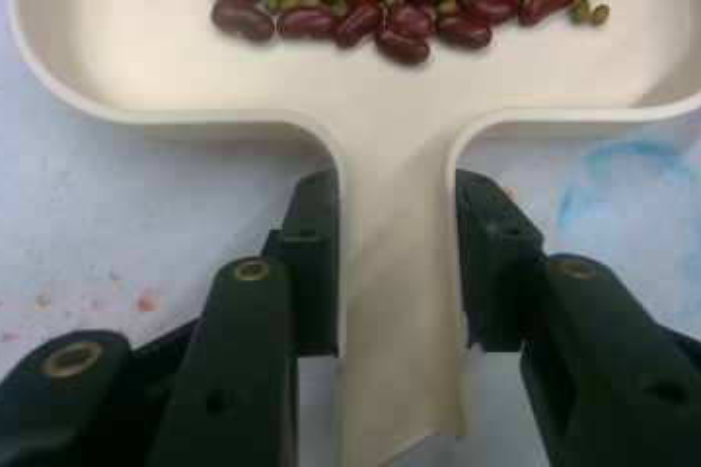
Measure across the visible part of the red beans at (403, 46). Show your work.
Physical span: about 1.4 cm
Edges: (374, 32), (425, 57)
Span in pixels = sqrt((425 - 374)^2 + (57 - 32)^2) = 57 px
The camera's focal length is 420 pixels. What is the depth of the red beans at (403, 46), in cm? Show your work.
Depth = focal length * physical span / span in pixels = 420 * 1.4 / 57 = 10.3 cm
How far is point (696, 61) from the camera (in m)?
0.102
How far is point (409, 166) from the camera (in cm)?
10.2
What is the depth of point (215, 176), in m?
0.111
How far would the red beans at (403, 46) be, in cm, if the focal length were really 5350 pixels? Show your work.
Depth = focal length * physical span / span in pixels = 5350 * 1.4 / 57 = 131.4 cm
